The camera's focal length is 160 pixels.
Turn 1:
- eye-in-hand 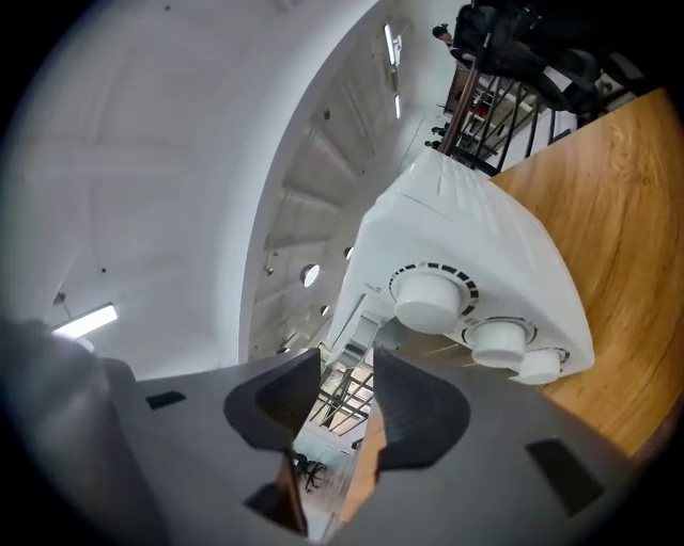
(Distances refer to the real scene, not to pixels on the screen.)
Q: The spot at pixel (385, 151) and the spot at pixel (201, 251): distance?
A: Straight line: 5.79 metres.
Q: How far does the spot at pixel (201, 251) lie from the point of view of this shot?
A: Approximately 1.70 metres.
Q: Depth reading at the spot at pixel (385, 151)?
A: Looks like 4.62 metres.
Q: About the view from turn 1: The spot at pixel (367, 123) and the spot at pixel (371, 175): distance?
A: Straight line: 1.68 metres.
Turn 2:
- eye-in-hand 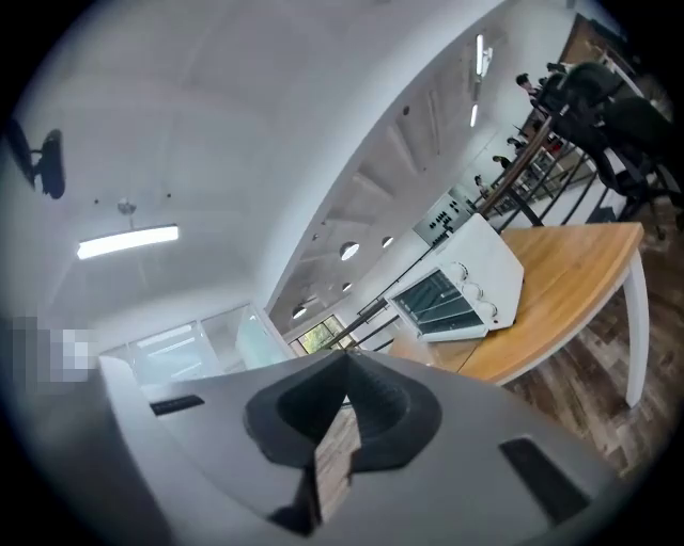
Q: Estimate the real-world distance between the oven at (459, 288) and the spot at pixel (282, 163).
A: About 2.32 metres, straight-line.
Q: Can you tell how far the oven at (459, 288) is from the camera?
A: Close to 0.35 metres.
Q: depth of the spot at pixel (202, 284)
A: 2.15 metres from the camera.
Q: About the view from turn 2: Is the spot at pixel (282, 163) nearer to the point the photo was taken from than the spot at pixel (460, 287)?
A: No
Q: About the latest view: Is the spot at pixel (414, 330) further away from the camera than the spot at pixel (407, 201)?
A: No
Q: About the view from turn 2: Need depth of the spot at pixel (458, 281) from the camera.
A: Roughly 0.34 metres from the viewpoint.
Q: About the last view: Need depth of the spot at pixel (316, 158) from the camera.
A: 1.53 metres, roughly.
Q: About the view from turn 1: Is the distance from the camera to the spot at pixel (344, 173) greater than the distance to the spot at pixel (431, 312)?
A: Yes
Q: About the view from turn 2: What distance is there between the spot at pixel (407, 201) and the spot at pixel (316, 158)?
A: About 4.84 metres apart.
